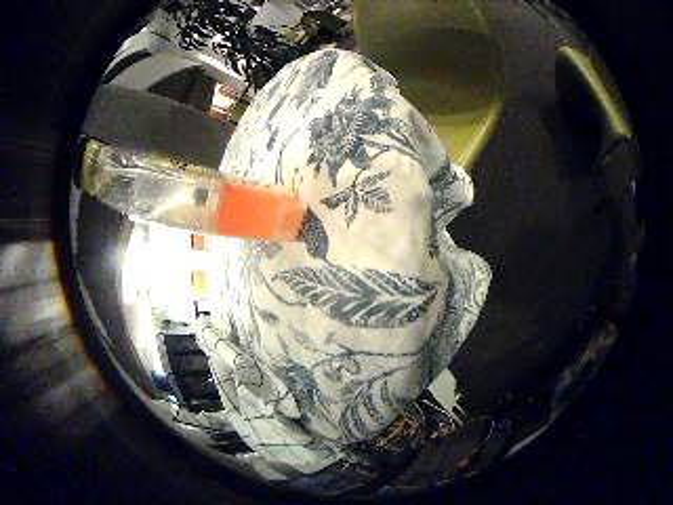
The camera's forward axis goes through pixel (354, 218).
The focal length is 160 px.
Is it the spot at pixel x=352, y=102 or the spot at pixel x=278, y=85 that's farther from the camera? -> spot at pixel x=278, y=85
Guess how far the spot at pixel x=352, y=91 is from the lens. Measure in centimetres. -> 10.7
I need the actual distance from the spot at pixel x=352, y=102 to the spot at pixel x=484, y=169, not the on-screen one. Measure in centimetres. -> 89.7
Tell me how far into the scene the spot at pixel x=381, y=93 sits, measured from the camera. Measure in centimetres. -> 9.1
So how far is the spot at pixel x=278, y=85 from the spot at pixel x=434, y=230 in centimetres? -> 37.7
